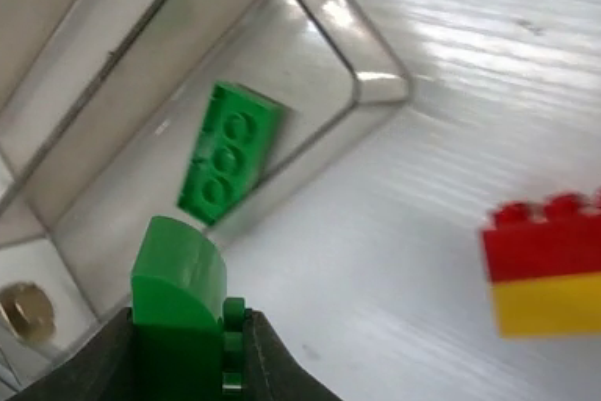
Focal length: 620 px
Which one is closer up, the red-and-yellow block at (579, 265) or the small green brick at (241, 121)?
The red-and-yellow block, by the look of it.

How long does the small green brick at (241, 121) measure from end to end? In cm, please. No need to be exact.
7 centimetres.

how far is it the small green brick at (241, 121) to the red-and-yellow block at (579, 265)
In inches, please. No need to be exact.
Straight line: 6 inches.

